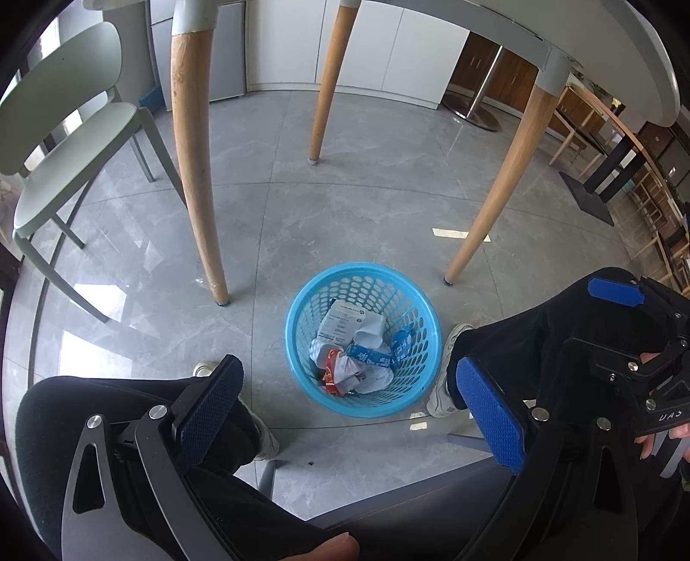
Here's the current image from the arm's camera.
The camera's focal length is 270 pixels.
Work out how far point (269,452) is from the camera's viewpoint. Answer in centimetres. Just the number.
46.7
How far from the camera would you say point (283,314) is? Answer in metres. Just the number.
0.684
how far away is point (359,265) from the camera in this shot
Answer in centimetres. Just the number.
48.9
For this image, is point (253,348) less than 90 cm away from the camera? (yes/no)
Yes
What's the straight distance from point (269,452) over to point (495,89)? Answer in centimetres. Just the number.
277.3
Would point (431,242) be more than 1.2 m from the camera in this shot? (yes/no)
No
